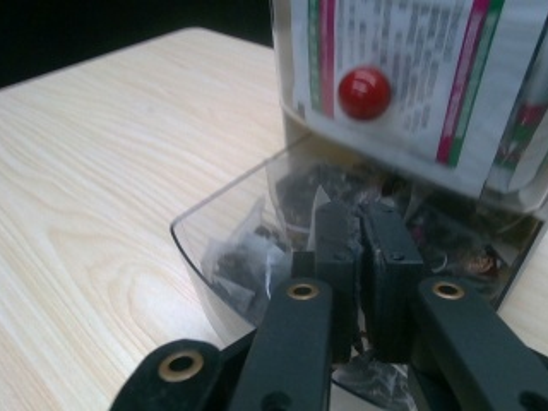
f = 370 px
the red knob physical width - 0.6 inches
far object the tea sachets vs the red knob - the tea sachets
